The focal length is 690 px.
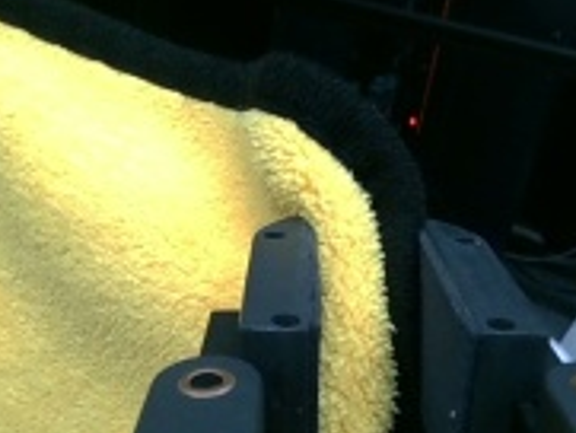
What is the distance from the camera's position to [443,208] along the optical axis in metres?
1.956

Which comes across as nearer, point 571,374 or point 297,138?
point 571,374

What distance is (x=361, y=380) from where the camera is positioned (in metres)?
0.091

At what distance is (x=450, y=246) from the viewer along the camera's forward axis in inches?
3.68

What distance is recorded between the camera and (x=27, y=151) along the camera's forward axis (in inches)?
5.70

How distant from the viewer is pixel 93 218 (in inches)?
5.45

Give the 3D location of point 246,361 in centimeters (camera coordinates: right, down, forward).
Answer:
(-0.4, 1.5, 7.1)

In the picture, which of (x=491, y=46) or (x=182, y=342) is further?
(x=491, y=46)

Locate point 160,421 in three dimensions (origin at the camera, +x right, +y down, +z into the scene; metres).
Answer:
(-0.011, 0.018, 0.061)

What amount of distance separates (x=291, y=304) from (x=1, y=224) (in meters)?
0.094

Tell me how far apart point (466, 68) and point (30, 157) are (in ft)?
5.974

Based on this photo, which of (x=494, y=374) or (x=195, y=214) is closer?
(x=494, y=374)

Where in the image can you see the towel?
(30, 316)

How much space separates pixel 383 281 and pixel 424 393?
0.016 m

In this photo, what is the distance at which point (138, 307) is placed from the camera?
112mm

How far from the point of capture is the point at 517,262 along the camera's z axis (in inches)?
78.17

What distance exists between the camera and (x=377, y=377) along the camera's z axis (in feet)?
0.298
